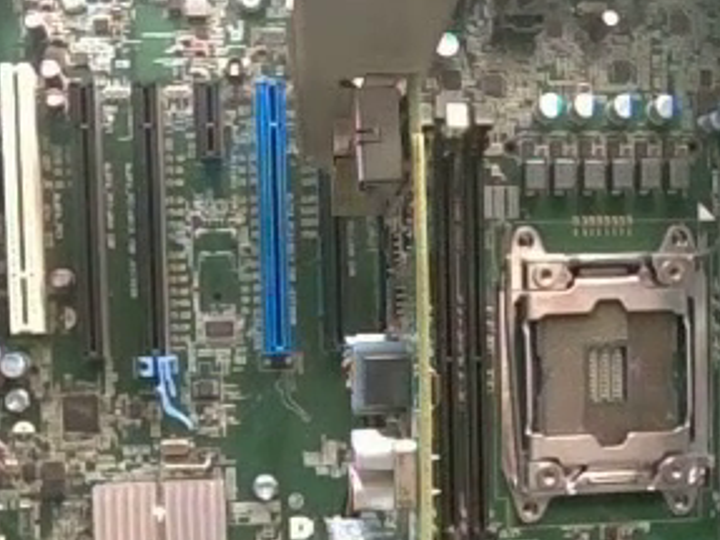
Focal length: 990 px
> What's the z-distance of pixel <181, 11> from the camera? I need it in cm. No need to be exact.
34 cm
> From where this photo was taken, how far away is pixel <11, 124>? I need it in cm. No need to be exact.
32 cm
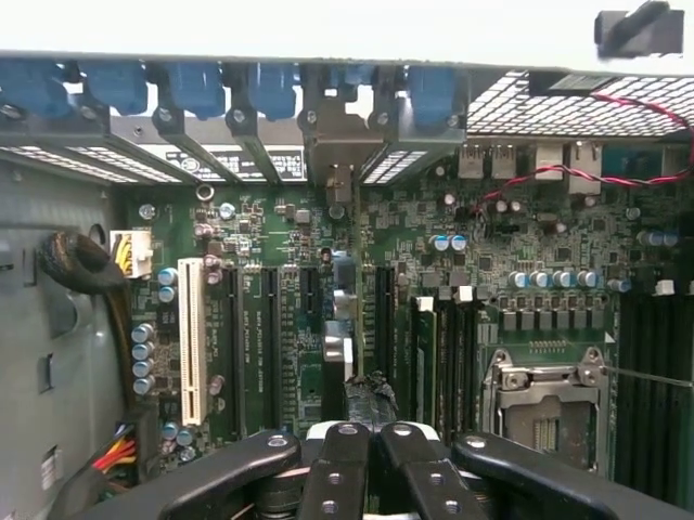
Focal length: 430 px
> What's the z-distance of pixel <663, 225> from the camera? I need it in cm. No need to be exact.
25 cm
> From where this photo was taken, how far away is pixel <22, 371>? I need it in cm. No need to be exact.
16 cm
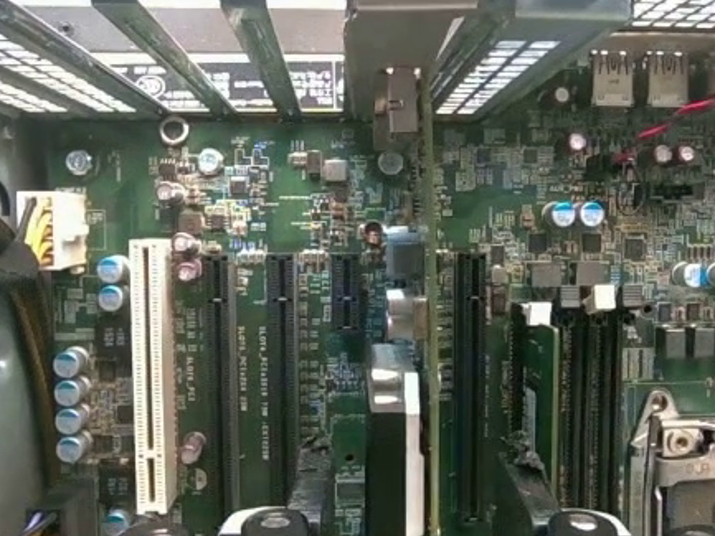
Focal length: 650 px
> What's the z-distance of pixel <478, 35> from the camera? I need it in cm. No need to be exact.
12 cm
> From where this photo was taken, how far away is pixel <61, 272>? I need it in cm. No need to be exact.
21 cm
